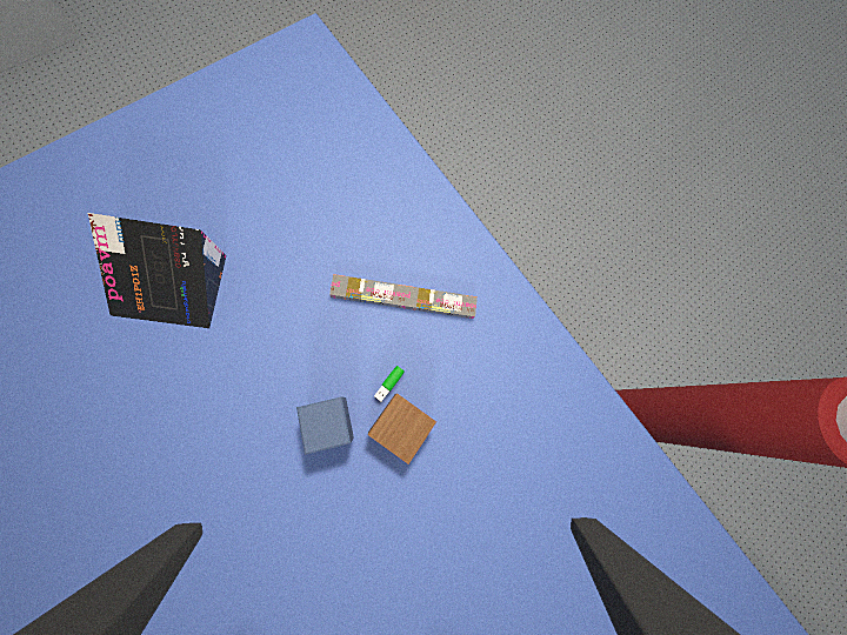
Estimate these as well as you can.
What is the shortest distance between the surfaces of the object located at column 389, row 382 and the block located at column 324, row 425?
2.5 cm
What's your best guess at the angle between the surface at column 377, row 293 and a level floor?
0 degrees
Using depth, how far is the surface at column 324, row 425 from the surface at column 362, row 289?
13.0 cm
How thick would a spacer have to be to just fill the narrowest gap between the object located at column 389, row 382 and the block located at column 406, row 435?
0.5 cm
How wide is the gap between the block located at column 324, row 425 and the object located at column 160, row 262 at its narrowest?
11.3 cm
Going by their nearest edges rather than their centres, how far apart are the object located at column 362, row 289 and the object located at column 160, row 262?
10.1 cm
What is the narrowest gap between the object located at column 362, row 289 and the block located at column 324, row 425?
9.0 cm
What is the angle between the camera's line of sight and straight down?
13 degrees
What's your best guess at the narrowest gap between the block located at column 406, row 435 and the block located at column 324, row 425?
1.3 cm
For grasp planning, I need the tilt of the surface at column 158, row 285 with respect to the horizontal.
40 degrees
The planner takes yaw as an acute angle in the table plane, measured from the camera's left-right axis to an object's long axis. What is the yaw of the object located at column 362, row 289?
7 degrees
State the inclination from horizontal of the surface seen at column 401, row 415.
0 degrees
